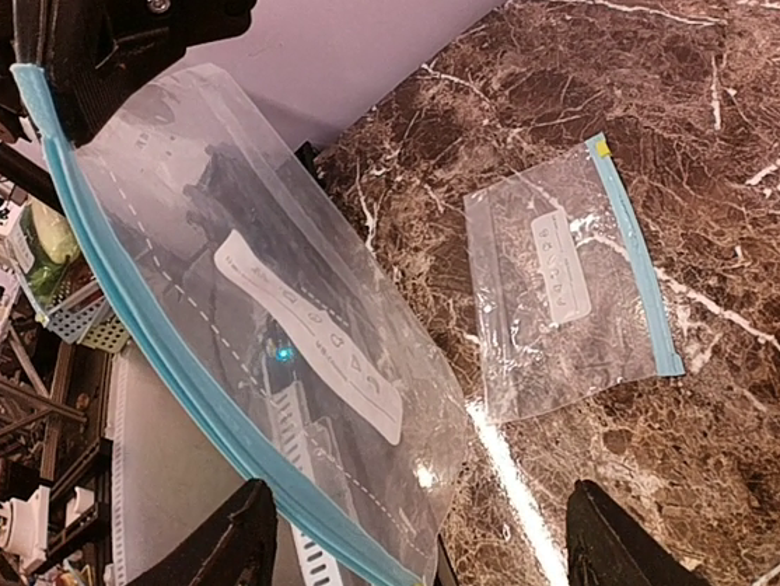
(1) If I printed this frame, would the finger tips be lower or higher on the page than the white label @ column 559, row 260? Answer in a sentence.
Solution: The finger tips are lower in the frame.
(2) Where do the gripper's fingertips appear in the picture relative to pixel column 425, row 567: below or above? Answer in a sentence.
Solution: The gripper's fingertips appear above pixel column 425, row 567 in the picture.
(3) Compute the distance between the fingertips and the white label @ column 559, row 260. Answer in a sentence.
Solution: Measured at the fingertips, my distance to the white label @ column 559, row 260 is 258 mm.
